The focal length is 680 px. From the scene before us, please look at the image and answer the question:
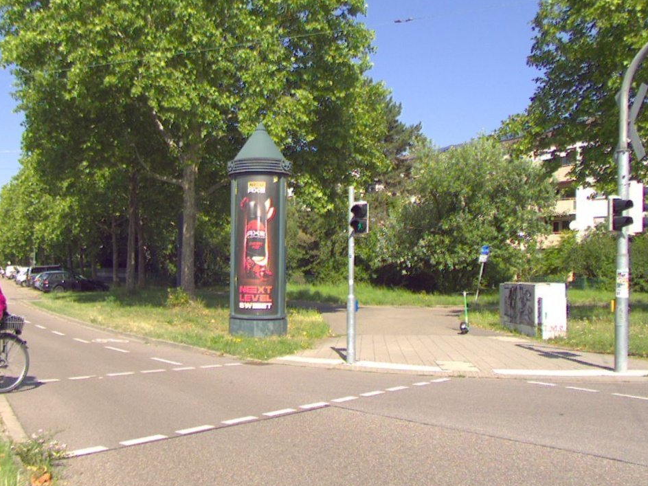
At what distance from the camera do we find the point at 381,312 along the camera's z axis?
92.7ft

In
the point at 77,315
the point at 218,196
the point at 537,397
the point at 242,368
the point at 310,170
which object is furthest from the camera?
the point at 218,196

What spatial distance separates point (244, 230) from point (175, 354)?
4.74 m

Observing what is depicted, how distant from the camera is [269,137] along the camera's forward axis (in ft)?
66.7

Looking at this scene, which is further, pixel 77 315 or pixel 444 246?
pixel 444 246

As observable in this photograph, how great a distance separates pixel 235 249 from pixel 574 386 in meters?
9.21

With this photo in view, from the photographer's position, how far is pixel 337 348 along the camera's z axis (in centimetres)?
1529

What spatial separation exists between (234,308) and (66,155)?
12689 mm

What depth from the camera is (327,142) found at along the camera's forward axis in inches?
938

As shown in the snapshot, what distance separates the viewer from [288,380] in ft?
33.5

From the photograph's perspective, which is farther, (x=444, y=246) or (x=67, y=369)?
(x=444, y=246)

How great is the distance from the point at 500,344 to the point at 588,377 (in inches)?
211

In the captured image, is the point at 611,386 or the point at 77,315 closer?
the point at 611,386

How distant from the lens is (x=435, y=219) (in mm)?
39127

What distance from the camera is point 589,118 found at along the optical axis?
25.6 metres

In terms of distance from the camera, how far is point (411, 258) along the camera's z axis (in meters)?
40.1

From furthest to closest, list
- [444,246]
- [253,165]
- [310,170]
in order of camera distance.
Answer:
1. [444,246]
2. [310,170]
3. [253,165]

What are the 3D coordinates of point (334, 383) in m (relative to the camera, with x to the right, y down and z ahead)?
(0.13, 1.98, 10.08)

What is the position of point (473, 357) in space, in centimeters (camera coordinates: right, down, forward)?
(286, 216, 1397)

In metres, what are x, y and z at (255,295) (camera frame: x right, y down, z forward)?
(-1.71, 1.28, 17.03)

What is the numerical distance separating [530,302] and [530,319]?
1.53 feet

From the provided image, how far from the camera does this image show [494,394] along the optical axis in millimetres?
9506

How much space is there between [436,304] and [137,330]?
795 inches
